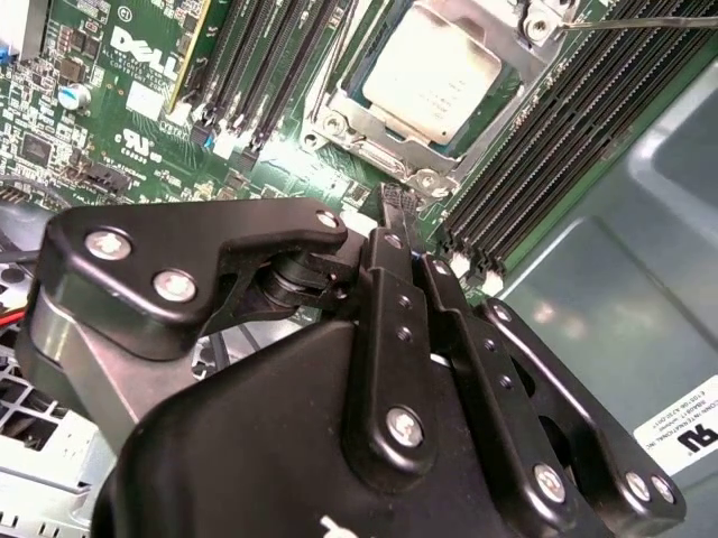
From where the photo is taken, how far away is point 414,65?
0.166 meters

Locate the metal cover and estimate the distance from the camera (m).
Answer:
(337, 119), 0.178 m

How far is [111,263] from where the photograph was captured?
0.068 meters

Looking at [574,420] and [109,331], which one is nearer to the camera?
[109,331]

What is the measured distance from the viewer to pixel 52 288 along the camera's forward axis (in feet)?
0.222

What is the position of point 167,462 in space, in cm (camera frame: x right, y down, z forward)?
(-2.2, 2.3, 5.2)

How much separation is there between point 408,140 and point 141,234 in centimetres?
13.0

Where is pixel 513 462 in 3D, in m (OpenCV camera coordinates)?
(0.025, 0.031, 0.071)

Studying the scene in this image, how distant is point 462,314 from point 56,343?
82 mm

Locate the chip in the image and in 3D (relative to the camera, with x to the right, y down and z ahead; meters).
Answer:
(433, 70), at (0.029, -0.074, 0.167)

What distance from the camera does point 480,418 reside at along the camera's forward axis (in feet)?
0.268

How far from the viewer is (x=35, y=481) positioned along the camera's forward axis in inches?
7.65

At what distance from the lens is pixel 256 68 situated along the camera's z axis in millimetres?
172

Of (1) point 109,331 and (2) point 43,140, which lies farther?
(2) point 43,140

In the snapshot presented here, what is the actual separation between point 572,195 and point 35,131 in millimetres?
238

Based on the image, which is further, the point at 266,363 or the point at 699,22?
the point at 699,22

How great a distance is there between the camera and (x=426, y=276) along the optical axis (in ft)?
0.430

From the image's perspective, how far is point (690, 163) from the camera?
165 millimetres

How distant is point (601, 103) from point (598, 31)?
27 mm
